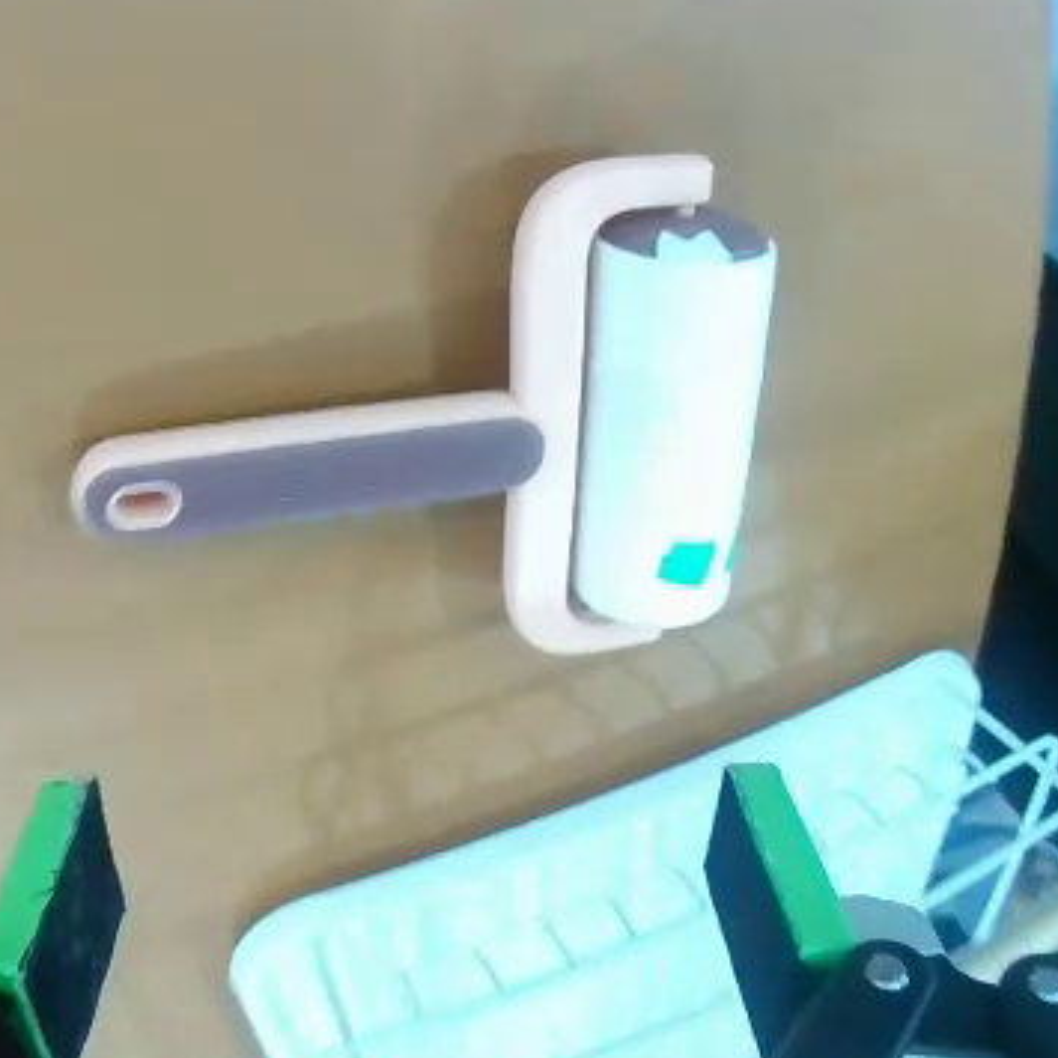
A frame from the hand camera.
width of the roll seen at <680, 275> in scene: 4 centimetres
the roll seen at <680, 275> range from camera: 24 centimetres
distance camera to the lint roller seen at <615, 445>: 27 centimetres
